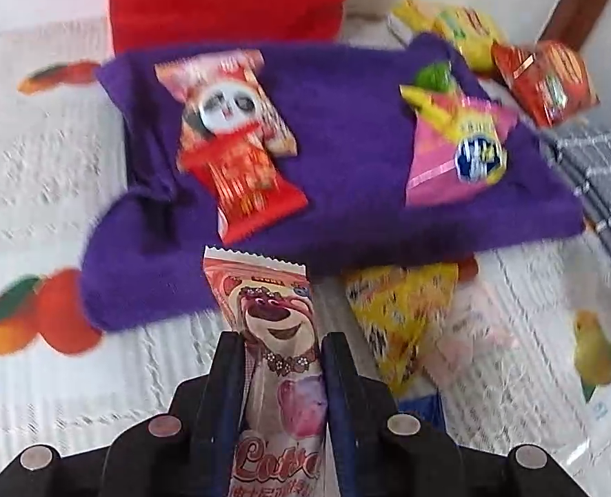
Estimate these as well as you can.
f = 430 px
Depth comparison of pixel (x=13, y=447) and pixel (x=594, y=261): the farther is pixel (x=594, y=261).
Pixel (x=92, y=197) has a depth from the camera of 249 mm.
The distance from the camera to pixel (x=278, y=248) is 219 mm.
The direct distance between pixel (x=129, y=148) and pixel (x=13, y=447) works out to 187 mm.
